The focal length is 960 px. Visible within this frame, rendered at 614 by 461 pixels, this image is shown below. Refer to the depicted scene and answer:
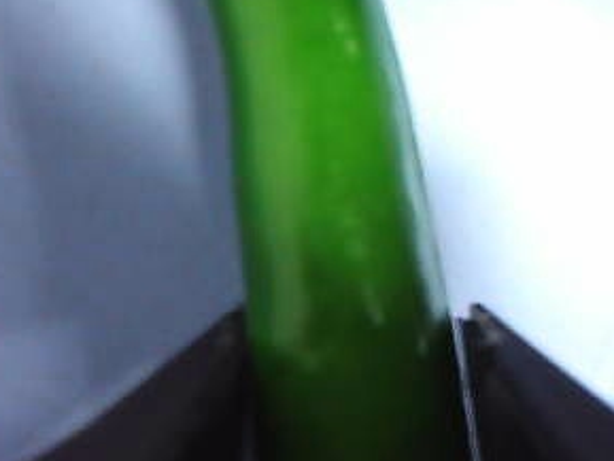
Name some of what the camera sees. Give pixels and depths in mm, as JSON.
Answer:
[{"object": "glossy dark green elongated pepper", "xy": [300, 188], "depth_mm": 125}]

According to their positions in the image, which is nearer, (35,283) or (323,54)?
(323,54)

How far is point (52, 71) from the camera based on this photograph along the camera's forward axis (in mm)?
187

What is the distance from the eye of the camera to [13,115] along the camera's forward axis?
0.186 m

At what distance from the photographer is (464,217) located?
0.197m

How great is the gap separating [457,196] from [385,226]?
2.92 inches

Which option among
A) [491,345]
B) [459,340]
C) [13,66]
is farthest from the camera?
[13,66]

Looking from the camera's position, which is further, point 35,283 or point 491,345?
point 35,283

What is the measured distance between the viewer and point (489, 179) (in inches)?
7.75

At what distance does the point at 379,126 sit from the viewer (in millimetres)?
130

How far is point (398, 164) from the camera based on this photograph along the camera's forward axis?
0.131m

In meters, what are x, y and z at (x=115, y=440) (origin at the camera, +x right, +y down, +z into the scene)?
(-0.018, 0.020, 0.097)

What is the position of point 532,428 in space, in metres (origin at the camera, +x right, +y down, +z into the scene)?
(0.023, 0.020, 0.099)

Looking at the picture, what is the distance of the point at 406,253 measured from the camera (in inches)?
4.99

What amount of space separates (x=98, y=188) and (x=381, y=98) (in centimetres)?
7.6

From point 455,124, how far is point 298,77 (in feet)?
0.246

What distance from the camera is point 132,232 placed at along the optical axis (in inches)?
7.44

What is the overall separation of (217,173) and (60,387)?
0.049m
